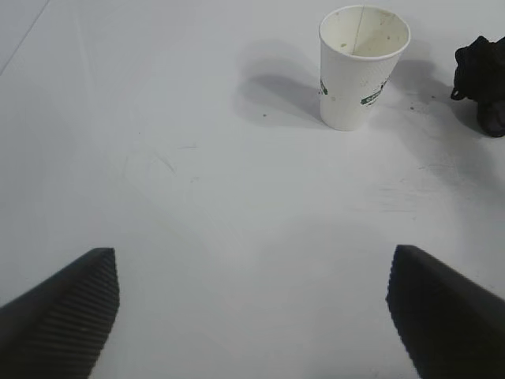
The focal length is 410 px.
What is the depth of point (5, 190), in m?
0.445
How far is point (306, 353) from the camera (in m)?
0.352
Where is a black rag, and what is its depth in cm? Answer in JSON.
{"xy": [483, 75], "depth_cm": 46.3}
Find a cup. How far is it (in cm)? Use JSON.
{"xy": [359, 66], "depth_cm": 40.0}
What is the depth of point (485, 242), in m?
0.411
